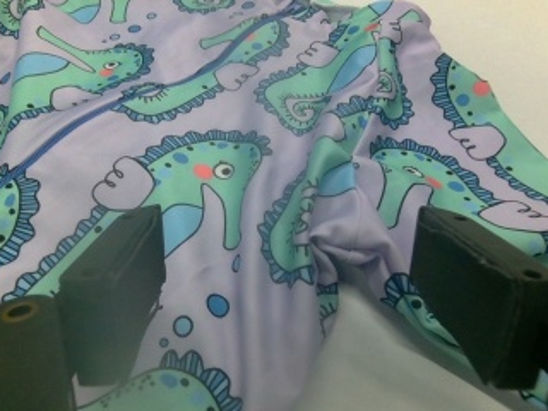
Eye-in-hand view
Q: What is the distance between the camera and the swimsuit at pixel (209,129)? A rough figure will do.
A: 177 mm
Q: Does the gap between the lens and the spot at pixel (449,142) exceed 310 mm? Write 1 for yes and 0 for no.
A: 0
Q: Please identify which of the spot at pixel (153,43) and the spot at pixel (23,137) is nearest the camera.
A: the spot at pixel (23,137)
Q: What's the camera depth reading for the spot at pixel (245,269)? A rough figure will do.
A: 132 mm
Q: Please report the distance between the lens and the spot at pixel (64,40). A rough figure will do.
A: 208 mm
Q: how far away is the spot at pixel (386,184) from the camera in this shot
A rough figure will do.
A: 152 mm
